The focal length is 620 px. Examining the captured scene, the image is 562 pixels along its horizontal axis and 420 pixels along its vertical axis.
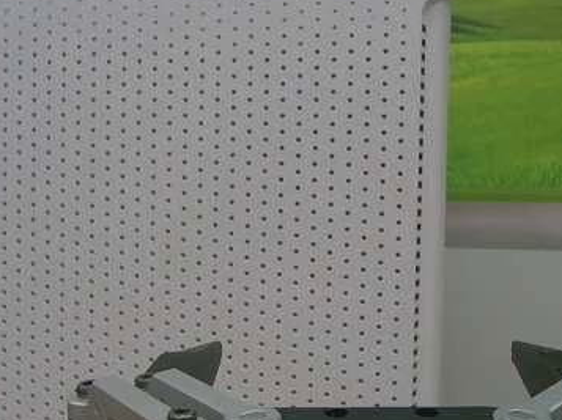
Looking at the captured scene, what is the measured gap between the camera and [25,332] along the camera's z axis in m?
0.699

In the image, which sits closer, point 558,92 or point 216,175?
point 216,175

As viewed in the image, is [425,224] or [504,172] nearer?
[425,224]

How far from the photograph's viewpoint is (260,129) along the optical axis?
63.3 cm

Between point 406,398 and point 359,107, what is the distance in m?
0.292

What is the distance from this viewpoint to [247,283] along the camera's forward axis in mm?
641

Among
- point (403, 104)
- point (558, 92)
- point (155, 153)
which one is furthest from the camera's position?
point (558, 92)

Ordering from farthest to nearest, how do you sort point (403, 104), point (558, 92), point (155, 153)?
point (558, 92)
point (155, 153)
point (403, 104)

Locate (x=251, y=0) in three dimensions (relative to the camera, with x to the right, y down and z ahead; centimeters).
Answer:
(-3.0, -21.1, 63.2)

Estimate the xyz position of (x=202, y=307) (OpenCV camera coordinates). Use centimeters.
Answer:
(-8.1, 10.2, 65.3)

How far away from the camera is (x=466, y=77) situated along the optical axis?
1.093 meters

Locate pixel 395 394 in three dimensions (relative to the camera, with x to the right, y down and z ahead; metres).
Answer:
(0.115, 0.184, 0.611)

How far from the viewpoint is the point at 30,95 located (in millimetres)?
690

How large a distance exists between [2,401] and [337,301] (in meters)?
0.392

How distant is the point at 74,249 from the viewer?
683 millimetres

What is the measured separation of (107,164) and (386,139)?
11.56 inches

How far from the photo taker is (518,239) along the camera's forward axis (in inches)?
42.55

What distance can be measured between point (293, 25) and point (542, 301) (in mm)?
730

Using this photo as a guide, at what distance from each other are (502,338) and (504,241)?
0.582ft

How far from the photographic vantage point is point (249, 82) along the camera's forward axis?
0.634 metres

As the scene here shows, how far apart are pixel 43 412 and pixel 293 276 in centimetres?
31.9

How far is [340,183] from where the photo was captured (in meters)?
0.617

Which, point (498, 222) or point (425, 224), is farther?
point (498, 222)
